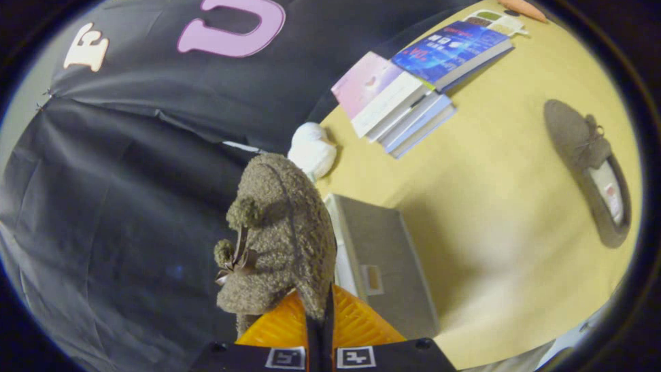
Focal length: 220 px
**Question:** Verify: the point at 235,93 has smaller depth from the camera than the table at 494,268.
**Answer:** no

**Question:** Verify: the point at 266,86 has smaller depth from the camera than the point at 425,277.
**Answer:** no

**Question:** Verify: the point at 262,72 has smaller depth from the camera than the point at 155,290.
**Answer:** no

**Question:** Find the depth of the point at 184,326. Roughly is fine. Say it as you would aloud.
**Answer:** fifteen inches

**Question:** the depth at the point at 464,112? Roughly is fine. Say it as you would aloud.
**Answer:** fourteen inches

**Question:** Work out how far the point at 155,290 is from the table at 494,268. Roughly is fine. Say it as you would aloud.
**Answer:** twenty-nine inches

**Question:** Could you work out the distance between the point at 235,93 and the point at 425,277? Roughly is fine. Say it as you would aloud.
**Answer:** thirty-three inches

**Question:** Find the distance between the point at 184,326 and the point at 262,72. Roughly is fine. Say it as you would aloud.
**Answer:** thirty-seven inches

